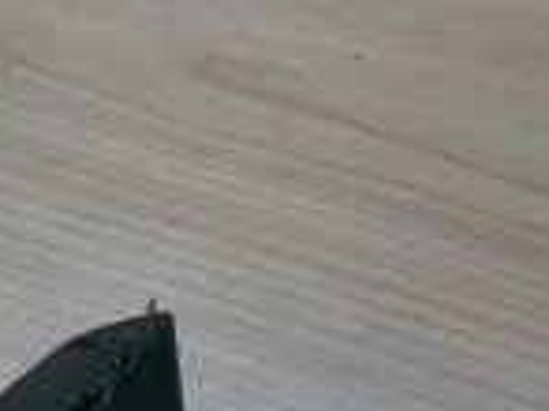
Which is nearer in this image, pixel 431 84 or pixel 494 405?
pixel 494 405

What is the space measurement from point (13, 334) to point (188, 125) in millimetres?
46

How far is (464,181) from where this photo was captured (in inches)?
5.23

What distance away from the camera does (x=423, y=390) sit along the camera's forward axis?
11.4 cm

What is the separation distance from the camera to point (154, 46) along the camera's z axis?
0.165m

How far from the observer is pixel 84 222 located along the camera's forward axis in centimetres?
14.5

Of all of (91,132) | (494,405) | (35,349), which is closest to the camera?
(494,405)

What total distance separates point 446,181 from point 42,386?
77 mm

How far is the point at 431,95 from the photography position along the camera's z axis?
0.474 ft

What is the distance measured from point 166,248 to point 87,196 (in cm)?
1.9

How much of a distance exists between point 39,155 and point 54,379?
0.083m

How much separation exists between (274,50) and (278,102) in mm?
13

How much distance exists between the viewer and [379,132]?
0.142 meters

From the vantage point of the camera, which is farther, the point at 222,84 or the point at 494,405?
the point at 222,84

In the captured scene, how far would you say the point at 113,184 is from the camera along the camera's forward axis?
148mm

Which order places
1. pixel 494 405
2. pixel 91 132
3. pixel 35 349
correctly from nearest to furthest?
1. pixel 494 405
2. pixel 35 349
3. pixel 91 132

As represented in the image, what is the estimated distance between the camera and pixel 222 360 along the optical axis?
12.4 cm

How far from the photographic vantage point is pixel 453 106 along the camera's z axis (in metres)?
0.142

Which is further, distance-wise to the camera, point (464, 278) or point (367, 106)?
point (367, 106)

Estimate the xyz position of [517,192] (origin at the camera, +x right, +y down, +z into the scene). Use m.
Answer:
(0.040, -0.002, 0.129)

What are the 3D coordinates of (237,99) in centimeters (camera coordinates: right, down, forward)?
(-0.6, -1.9, 15.3)

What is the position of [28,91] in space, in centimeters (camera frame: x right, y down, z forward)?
(-4.3, -2.0, 16.5)

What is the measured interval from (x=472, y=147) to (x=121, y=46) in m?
0.071
